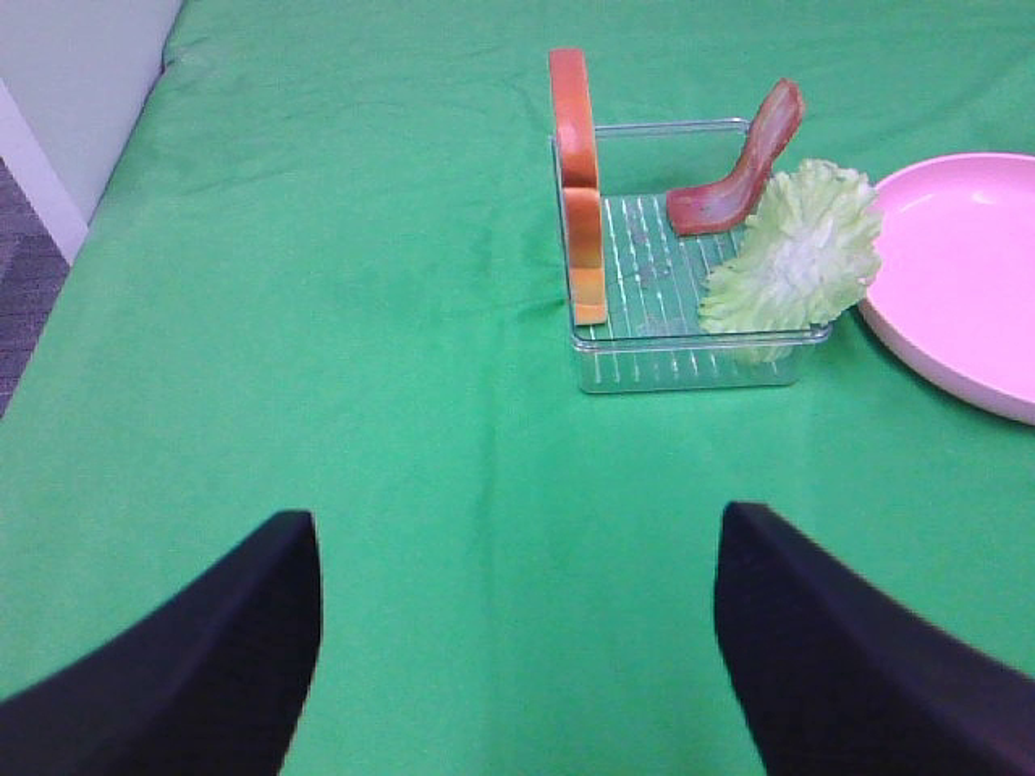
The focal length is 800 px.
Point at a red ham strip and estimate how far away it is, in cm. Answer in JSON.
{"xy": [738, 170], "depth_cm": 53.0}
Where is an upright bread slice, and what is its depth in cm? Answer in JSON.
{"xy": [576, 178], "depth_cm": 40.3}
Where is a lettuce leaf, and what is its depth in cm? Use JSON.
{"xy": [802, 253], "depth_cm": 44.0}
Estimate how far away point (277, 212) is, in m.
0.56
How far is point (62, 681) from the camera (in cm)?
7.4
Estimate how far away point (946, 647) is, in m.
0.08
